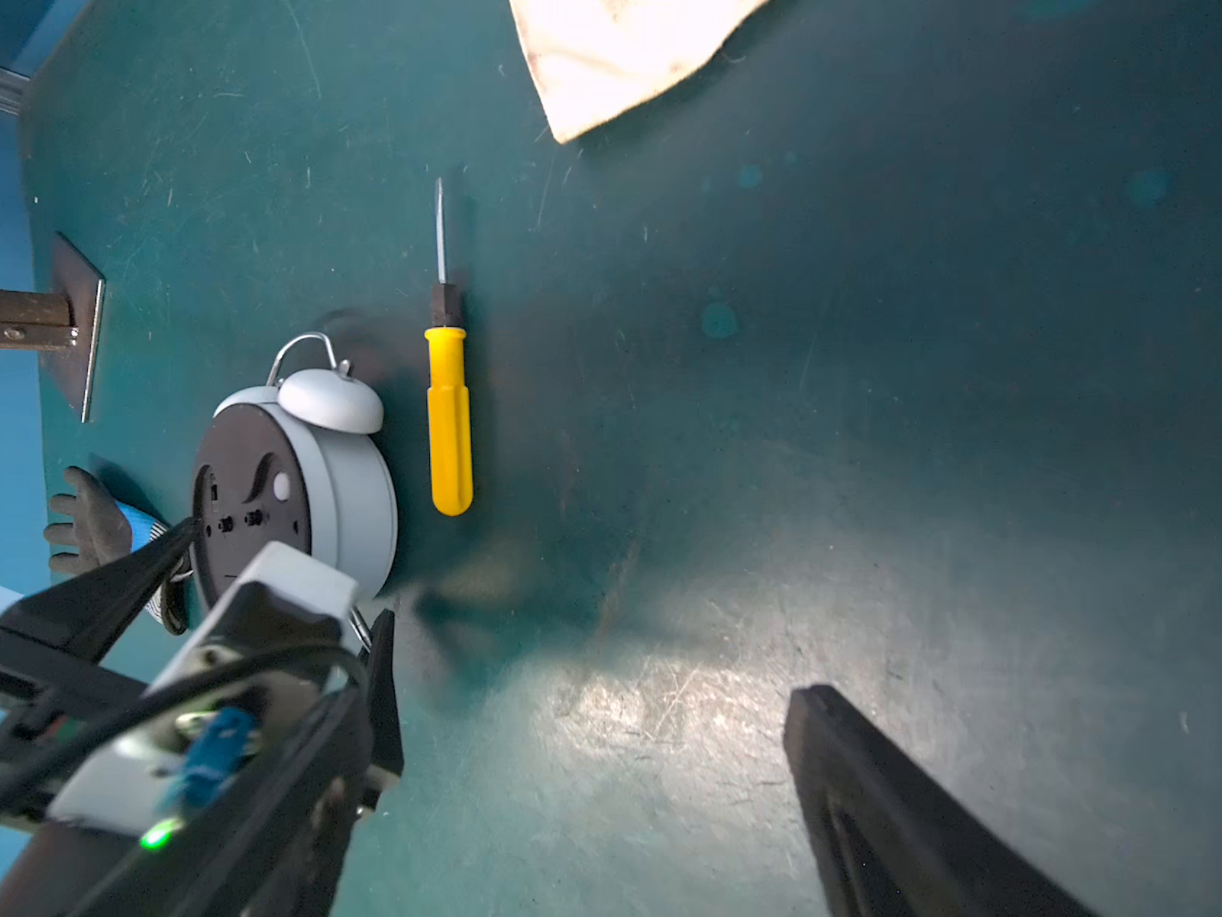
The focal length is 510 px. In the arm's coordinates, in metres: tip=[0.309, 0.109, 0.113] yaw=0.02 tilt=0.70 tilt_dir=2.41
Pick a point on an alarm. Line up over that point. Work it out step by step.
Alarm: pixel (327, 484)
Where the gripper would land: (723, 586)
Gap right in the picture ≈ -0.167 m
Gap up in the picture ≈ 0.027 m
Picture right, in the arm's axes = (cos(yaw), sin(yaw)) = (cos(0.02), sin(0.02)) = (1.000, 0.020)
Picture up, in the arm's axes = (-sin(yaw), cos(yaw)) = (-0.020, 1.000)
Move = gap right · picture right + gap up · picture up = -0.167 · (1.000, 0.020) + 0.027 · (-0.020, 1.000) = (-0.168, 0.024) m
Target = tip + move = (0.309, 0.109) + (-0.168, 0.024) = (0.141, 0.133) m
Distance to move = √((-0.168)² + 0.024²) = 0.170 m
Already lined up (within 0.02 m)? 0.170 ≥ 0.02, so no
